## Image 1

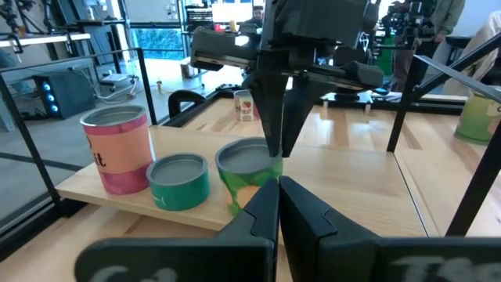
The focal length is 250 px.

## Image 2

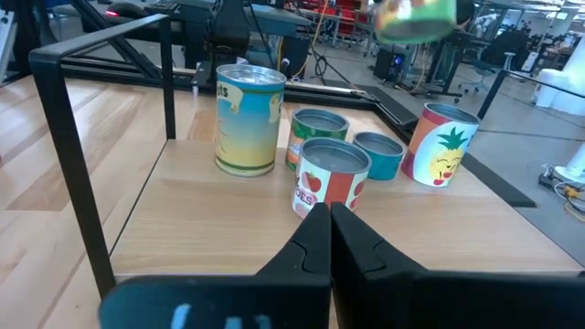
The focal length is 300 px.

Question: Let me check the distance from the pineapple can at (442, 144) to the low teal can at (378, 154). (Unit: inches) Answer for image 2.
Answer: 2.8 in

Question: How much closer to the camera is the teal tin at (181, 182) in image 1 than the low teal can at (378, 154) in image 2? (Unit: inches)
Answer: 3.2 in

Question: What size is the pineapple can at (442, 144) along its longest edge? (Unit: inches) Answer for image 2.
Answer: 3.9 in

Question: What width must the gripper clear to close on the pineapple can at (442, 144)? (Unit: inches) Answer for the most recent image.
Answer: 2.3 in

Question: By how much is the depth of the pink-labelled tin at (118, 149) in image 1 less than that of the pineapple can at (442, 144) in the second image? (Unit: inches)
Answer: 2.5 in

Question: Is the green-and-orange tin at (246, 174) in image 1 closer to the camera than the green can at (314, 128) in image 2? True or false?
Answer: true

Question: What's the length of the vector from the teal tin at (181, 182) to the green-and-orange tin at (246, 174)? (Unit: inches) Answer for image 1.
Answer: 2.9 in

